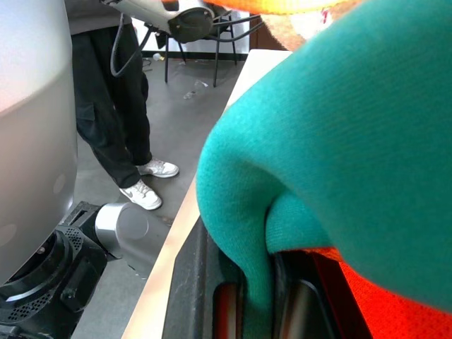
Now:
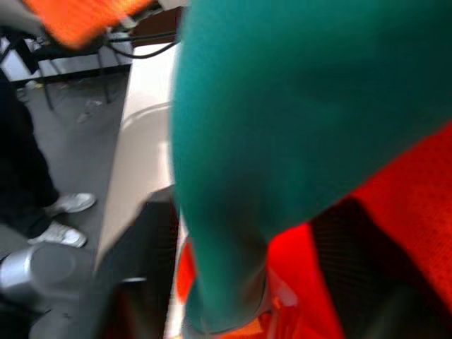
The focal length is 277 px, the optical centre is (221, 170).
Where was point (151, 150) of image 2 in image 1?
hidden
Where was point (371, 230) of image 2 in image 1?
on the gripper
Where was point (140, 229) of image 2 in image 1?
on the gripper
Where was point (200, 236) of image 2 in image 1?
moved
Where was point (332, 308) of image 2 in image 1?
on the gripper
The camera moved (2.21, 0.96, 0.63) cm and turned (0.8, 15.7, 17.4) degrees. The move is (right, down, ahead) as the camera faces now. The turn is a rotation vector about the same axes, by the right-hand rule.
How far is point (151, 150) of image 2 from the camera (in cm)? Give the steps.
Same point in image 1: hidden, so can't triangulate
Depth by eye ≈ 36.2 cm
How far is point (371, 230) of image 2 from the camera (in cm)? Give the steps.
Same point in image 1: it moves with the camera, so can't triangulate
Depth by eye ≈ 6.8 cm
